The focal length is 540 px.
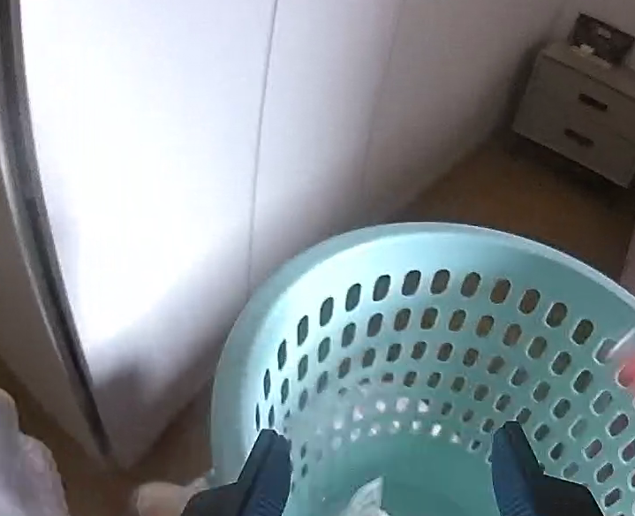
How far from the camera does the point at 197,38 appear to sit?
540 mm

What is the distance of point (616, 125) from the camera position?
1.58 meters

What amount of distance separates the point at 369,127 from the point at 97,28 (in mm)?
685

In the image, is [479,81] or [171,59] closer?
[171,59]

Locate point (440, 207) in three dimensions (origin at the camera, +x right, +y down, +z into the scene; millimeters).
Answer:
(348, -148, 1523)

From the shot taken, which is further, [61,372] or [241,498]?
[61,372]

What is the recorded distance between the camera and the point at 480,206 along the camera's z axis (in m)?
1.56

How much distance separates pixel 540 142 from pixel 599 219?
354 millimetres

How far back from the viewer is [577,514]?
0.07 meters

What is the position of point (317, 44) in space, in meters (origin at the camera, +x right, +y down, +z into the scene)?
(-0.007, -0.308, 0.743)

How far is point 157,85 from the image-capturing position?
0.53 m

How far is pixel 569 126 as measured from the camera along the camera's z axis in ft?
5.55

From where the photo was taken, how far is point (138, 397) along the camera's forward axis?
2.516ft

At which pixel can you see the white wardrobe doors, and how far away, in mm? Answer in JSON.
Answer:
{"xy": [182, 57], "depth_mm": 537}

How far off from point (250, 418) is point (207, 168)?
541mm

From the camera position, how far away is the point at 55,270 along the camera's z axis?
1.729 ft

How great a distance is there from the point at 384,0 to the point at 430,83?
1.206 ft

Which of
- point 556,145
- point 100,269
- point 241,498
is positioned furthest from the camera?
point 556,145
